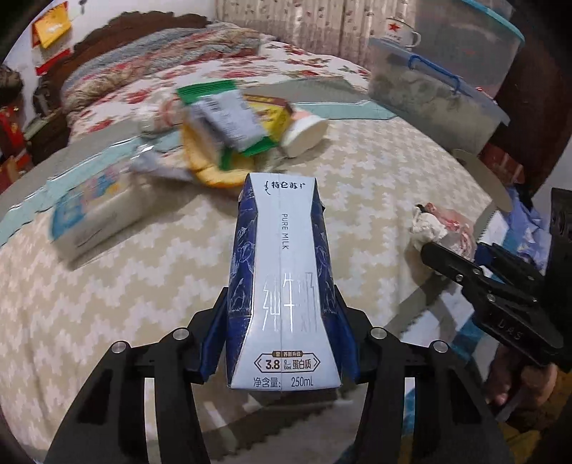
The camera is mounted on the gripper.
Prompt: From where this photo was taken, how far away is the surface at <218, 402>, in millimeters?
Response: roughly 100 millimeters

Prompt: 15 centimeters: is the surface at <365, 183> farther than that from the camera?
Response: yes

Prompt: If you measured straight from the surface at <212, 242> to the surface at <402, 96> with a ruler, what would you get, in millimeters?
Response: roughly 663 millimeters

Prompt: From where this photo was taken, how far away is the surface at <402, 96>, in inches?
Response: roughly 18 inches

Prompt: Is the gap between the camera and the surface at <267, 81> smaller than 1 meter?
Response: yes

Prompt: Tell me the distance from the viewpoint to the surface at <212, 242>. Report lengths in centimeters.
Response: roughly 16 centimeters

